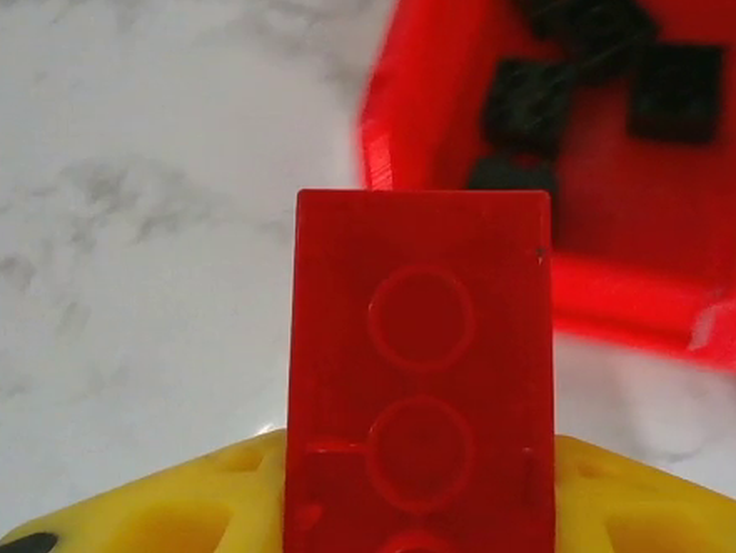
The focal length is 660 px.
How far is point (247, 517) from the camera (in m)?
0.07
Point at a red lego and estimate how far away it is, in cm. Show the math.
Pixel: (421, 508)
Opposite edges: (291, 401), (551, 401)
Apparent size = 551 - 291 = 260 px
Physical size ≈ 3.1 cm
Distance from the camera = focal length · physical size / apparent size = 660 · 3.1 / 260 = 7.9 cm
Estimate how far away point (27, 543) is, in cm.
6.2
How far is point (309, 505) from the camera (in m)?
0.07
